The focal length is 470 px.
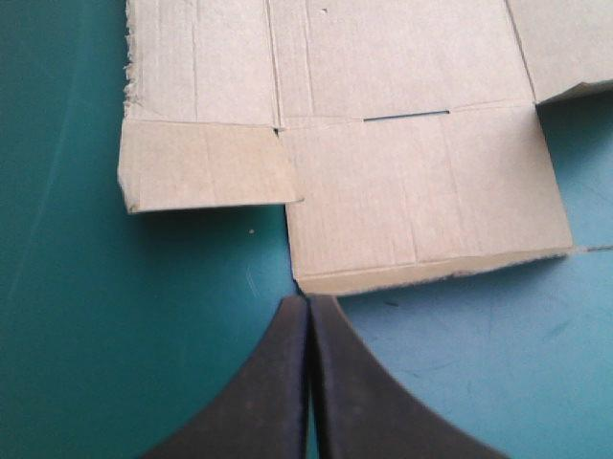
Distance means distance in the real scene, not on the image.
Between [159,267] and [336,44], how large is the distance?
199 mm

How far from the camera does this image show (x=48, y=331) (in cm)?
28.1

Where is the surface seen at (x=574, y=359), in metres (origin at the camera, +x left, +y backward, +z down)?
(-0.161, -0.284, 0.091)

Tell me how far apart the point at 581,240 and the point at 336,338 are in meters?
0.27

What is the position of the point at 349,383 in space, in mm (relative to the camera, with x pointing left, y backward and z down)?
(-8, -77, 29)

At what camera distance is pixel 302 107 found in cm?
33.0

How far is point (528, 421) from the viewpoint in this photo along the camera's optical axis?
0.27 m

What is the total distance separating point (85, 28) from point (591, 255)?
377 mm

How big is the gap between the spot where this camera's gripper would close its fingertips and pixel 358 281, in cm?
17.9

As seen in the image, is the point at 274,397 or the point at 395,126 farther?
the point at 395,126

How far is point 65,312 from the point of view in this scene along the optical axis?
28.5 centimetres

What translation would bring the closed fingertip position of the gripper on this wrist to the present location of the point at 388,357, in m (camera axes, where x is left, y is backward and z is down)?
(-0.049, -0.162, 0.058)

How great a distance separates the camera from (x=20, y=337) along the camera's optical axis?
0.920 feet

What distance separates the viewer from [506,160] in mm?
321

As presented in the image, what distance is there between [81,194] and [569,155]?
32.3 centimetres

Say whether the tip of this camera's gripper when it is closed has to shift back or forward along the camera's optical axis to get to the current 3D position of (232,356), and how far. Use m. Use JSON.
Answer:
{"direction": "forward", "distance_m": 0.159}

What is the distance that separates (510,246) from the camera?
303 mm

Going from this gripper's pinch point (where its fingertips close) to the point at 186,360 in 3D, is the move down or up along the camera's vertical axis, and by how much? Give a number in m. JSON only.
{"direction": "down", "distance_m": 0.059}

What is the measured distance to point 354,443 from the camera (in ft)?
0.20

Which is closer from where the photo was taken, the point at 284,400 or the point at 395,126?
the point at 284,400

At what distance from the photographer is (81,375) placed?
0.28 metres

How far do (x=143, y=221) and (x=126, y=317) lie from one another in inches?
2.36

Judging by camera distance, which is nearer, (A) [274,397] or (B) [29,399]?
(A) [274,397]

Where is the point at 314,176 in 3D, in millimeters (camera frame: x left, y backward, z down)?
(-8, -315, -20)

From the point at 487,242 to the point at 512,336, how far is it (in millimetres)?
58
